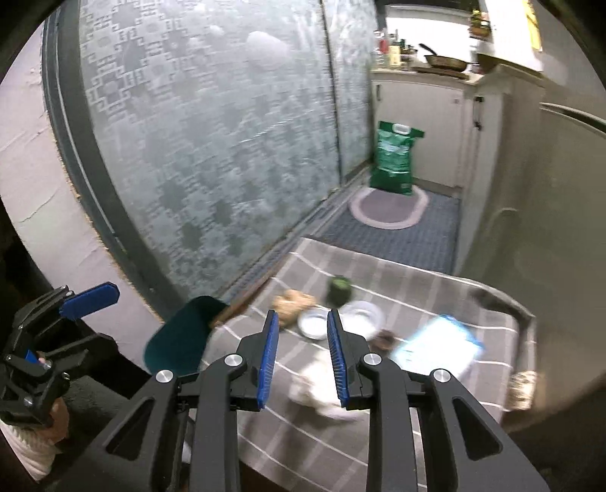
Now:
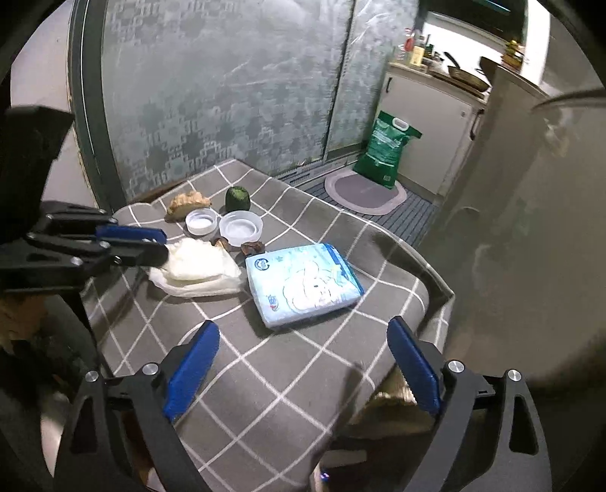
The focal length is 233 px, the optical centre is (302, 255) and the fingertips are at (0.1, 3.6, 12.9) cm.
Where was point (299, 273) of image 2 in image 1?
[442, 353]
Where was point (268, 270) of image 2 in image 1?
[415, 359]
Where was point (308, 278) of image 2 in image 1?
[447, 354]
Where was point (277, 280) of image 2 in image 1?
[427, 365]
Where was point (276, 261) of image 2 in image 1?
[420, 349]
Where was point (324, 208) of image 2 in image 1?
[420, 276]
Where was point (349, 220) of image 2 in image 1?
[448, 283]
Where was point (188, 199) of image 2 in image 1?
[293, 304]
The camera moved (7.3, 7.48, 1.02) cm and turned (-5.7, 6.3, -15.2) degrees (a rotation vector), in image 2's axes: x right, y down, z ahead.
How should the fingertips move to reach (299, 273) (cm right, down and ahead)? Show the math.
In image 1: (442, 353)
Lens distortion: too large to triangulate
Estimated depth ~ 16.1 cm
Right of the camera = (x - centre x) * depth / focal length = (299 - 302) * 16.1 / 233 = -0.2 cm
Down from the camera = (y - centre y) * depth / focal length = (273 - 255) * 16.1 / 233 = 1.2 cm
Offset = (right, down, depth) - fingertips = (-0.2, 1.2, 16.1) - (0.1, 3.6, 12.9) = (-0.3, -2.4, 3.2) cm
If I closed now, would that point be between the fingertips? no
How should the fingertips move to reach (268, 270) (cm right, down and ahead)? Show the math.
In image 1: (415, 359)
Lens distortion: too large to triangulate
Estimated depth ~ 15.8 cm
Right of the camera = (x - centre x) * depth / focal length = (268 - 302) * 15.8 / 233 = -2.3 cm
Down from the camera = (y - centre y) * depth / focal length = (270 - 255) * 15.8 / 233 = 1.0 cm
Offset = (right, down, depth) - fingertips = (-2.3, 1.0, 15.8) - (0.1, 3.6, 12.9) = (-2.4, -2.6, 2.9) cm
If I closed now, would that point be between the fingertips? no
